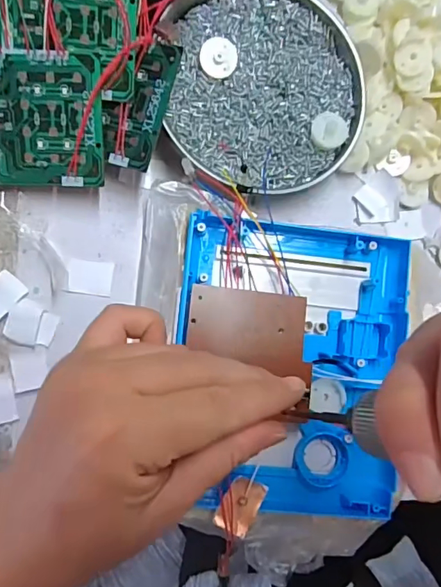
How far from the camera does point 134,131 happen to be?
275mm

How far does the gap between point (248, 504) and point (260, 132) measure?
229mm

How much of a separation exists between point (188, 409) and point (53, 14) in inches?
8.96

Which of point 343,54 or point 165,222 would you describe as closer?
point 165,222

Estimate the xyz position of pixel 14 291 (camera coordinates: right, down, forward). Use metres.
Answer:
(-0.126, -0.001, 0.288)

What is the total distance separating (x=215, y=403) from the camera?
0.17 metres

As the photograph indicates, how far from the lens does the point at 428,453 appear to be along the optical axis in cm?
10.1

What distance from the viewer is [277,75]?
315 millimetres

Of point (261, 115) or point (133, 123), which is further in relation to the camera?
point (261, 115)

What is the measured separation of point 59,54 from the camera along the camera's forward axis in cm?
26.6

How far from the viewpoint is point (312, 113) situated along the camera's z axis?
1.013 ft

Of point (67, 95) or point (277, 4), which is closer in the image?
point (67, 95)

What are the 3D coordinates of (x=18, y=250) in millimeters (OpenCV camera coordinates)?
(-126, -27, 294)

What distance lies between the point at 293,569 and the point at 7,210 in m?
0.28

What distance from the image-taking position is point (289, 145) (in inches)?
12.19

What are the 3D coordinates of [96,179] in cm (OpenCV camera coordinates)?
(-7.3, -6.7, 28.0)

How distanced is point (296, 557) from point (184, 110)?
28.1 centimetres

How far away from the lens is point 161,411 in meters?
0.16

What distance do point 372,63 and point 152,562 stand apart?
0.38m

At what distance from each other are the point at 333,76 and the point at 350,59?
0.01m

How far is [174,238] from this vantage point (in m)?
0.27
